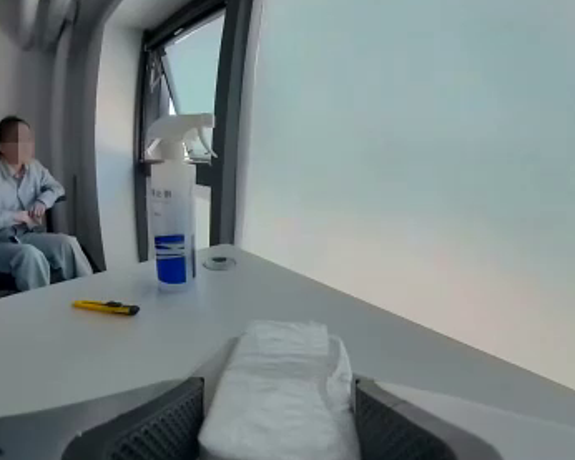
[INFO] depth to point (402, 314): 0.67 m
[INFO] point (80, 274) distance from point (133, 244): 0.50 m
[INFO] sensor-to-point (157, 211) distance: 0.31 m
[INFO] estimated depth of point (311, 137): 0.79 m
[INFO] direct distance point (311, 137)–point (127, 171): 1.27 m
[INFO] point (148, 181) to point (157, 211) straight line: 1.44 m
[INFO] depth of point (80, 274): 1.10 m
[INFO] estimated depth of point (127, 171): 1.43 m
